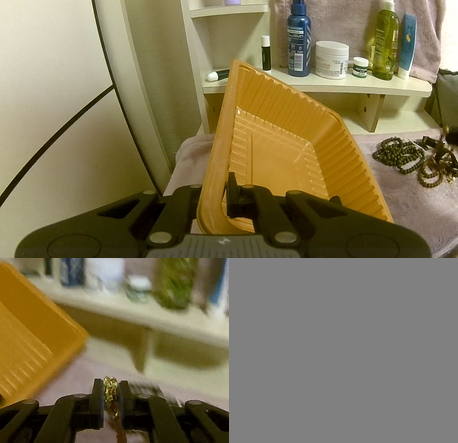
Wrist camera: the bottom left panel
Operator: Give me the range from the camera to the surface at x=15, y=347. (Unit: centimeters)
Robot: 34.3 centimeters from the camera.
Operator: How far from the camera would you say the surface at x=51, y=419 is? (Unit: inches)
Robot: Around 2.9 inches.
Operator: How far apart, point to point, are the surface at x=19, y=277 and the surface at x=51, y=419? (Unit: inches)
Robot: approx 13.4 inches
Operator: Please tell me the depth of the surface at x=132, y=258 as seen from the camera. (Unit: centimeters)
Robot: Approximately 35.5 centimeters.
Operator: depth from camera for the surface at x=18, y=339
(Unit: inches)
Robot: It's 13.9 inches away.
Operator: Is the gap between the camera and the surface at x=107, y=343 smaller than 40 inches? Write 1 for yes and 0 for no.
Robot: 1
